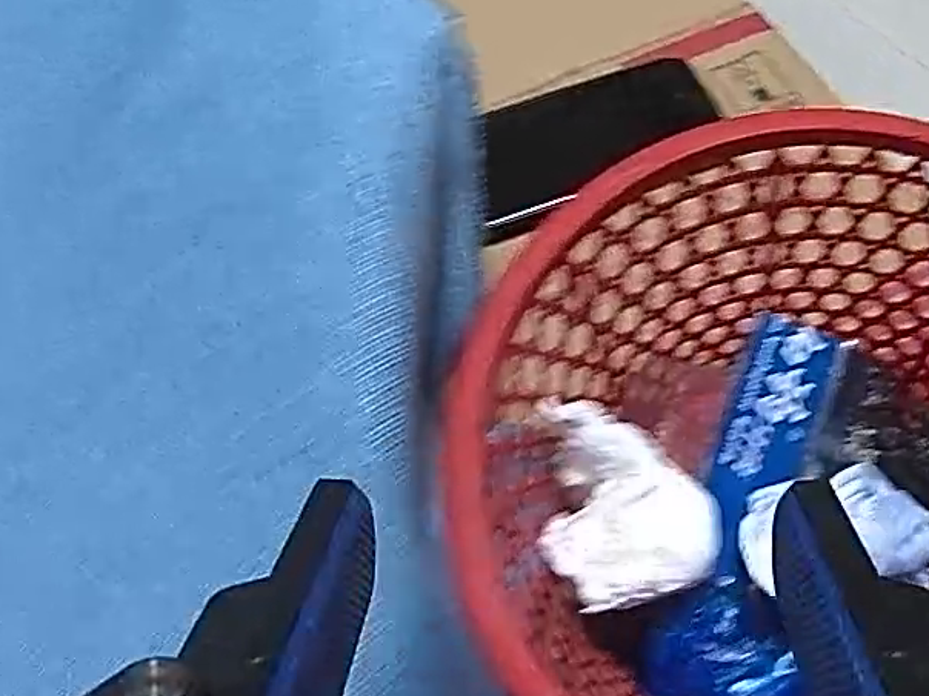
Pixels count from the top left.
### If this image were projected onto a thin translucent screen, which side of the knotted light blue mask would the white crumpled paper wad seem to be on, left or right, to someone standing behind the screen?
right

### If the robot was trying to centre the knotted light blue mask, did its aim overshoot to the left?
yes

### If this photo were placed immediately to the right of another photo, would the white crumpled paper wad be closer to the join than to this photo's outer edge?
no

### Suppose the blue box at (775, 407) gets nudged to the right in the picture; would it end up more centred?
no

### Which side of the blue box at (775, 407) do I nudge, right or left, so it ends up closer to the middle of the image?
right

